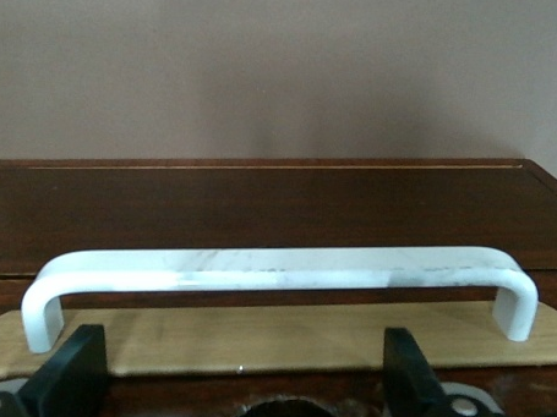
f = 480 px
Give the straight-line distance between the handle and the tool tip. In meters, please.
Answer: 0.040 m
